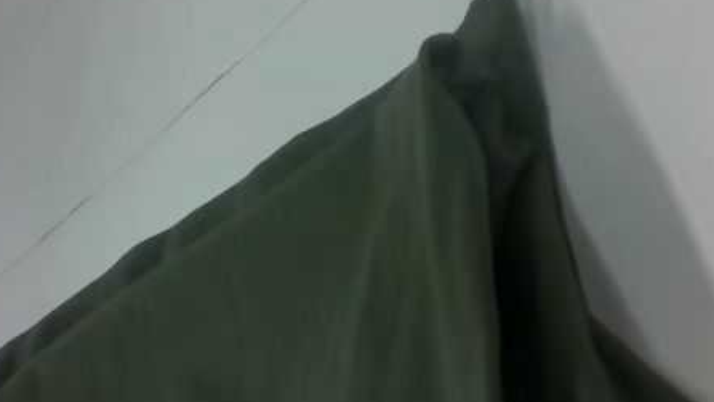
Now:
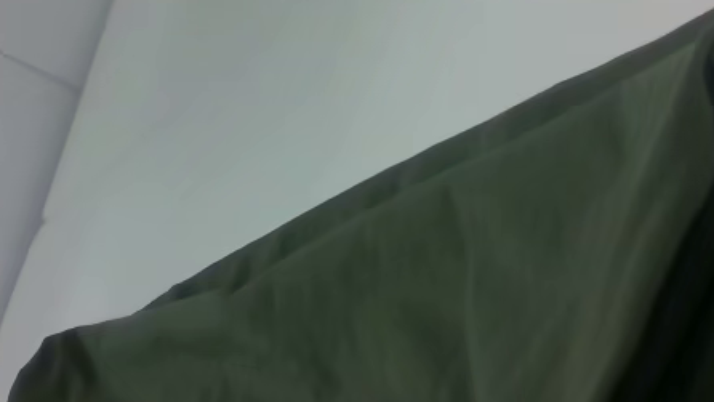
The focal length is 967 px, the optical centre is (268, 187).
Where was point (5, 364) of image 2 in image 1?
out of view
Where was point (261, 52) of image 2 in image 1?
out of view
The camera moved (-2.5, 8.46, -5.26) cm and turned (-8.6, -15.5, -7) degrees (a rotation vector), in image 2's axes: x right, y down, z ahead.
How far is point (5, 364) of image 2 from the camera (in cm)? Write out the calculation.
Same point in image 1: out of view, so can't triangulate
Depth by eye ≈ 92.8 cm
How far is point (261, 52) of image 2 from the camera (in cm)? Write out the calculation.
Same point in image 1: out of view, so can't triangulate
Depth by eye ≈ 66.0 cm
